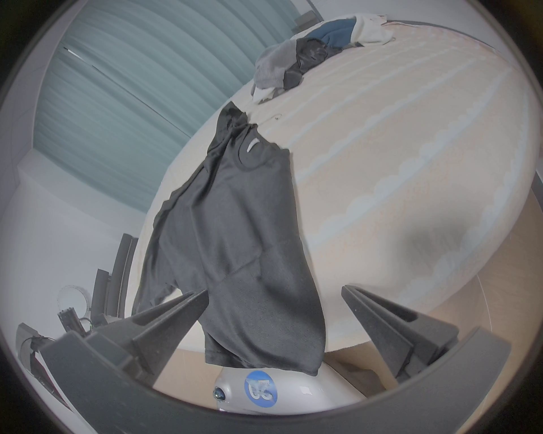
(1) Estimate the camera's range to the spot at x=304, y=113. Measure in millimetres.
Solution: Approx. 213 millimetres.
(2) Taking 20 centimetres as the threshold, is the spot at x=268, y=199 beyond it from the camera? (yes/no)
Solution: No.
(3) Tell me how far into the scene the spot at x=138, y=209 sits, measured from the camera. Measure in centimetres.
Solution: Approx. 190.5 centimetres.
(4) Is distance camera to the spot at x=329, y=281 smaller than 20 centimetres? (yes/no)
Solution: Yes.
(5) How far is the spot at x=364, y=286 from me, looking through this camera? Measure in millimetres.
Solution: Approx. 84 millimetres.
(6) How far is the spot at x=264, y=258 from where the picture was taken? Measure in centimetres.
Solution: Approx. 13.6 centimetres.
